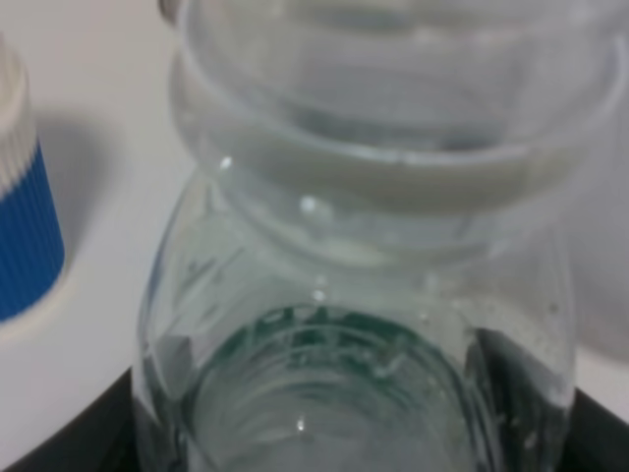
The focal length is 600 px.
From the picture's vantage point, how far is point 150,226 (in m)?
0.27

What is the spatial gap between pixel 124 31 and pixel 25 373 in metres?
0.25

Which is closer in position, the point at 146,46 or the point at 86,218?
the point at 86,218

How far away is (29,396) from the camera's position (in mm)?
210

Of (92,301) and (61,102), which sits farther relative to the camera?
(61,102)

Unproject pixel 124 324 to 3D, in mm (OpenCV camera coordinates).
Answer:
(-74, 34, 232)

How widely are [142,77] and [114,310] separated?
0.17 metres

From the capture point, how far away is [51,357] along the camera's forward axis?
0.728 feet

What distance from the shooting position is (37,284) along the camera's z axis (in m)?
0.24

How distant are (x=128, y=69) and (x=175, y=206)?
0.411 ft

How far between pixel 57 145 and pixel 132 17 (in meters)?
0.14

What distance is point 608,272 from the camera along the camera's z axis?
248mm

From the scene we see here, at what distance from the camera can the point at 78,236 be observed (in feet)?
0.86

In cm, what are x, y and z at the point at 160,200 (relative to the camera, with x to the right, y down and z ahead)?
(-7.3, -1.7, 28.1)

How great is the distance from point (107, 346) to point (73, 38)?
235 mm

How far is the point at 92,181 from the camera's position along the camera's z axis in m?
0.29

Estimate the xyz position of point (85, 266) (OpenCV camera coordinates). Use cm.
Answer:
(-9.7, 1.3, 25.2)

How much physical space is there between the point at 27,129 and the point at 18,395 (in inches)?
3.70

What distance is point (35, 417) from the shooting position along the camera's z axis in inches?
8.03

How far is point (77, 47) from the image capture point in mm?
370
